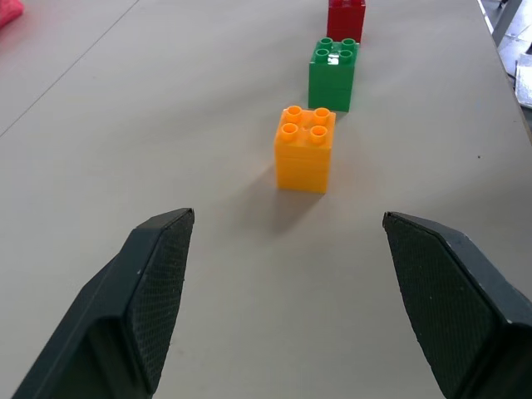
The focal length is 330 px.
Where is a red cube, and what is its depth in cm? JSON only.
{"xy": [347, 18], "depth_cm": 28.7}
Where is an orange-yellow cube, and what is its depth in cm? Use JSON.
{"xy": [305, 149], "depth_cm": 17.7}
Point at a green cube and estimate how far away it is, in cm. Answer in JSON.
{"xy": [332, 74], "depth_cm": 22.7}
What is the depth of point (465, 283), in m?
0.064
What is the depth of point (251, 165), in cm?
21.8
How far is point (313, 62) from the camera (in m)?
0.227
